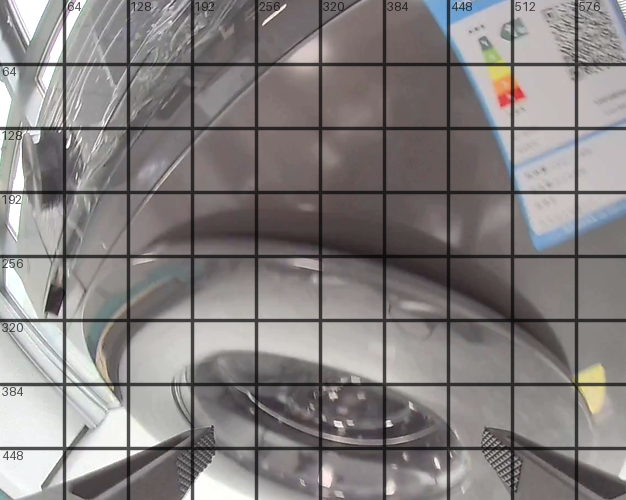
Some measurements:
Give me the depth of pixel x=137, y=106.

Estimated at 115 millimeters.

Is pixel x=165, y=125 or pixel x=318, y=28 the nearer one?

pixel x=318, y=28

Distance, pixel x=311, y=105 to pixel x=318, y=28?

roughly 28 millimeters

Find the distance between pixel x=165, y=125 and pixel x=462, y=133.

About 122 millimeters, straight-line.

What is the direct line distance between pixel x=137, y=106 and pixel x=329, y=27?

Best guess: 89 millimeters.

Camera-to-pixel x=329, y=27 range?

86 millimeters.

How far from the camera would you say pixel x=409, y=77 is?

87 millimeters from the camera.

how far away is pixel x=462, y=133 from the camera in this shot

About 89 millimeters.

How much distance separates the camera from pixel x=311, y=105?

Its depth is about 102 millimeters.

